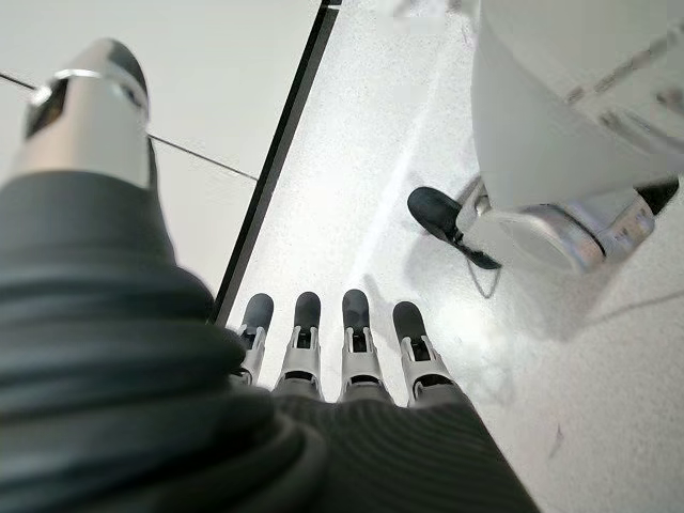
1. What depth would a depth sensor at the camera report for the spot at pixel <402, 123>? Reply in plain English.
Around 608 millimeters.
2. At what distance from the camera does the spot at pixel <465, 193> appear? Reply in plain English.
565 millimeters or so.
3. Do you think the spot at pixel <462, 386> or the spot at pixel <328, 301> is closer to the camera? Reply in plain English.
Closer: the spot at pixel <462, 386>
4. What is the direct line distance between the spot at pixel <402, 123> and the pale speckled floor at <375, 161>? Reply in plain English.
80 millimeters
